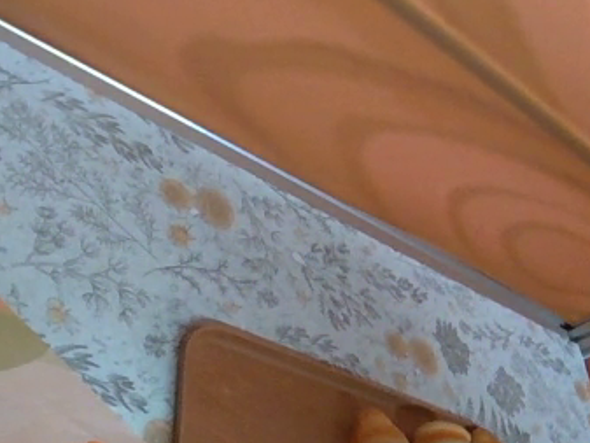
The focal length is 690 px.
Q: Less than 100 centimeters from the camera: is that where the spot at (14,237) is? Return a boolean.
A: true
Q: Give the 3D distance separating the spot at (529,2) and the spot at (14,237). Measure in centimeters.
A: 43.5
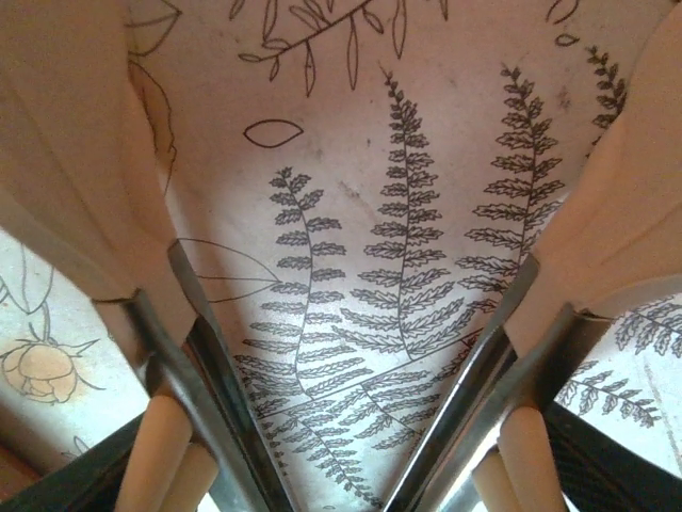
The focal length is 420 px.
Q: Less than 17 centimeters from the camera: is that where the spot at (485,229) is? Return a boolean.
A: true
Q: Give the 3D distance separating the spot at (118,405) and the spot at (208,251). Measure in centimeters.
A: 4.9
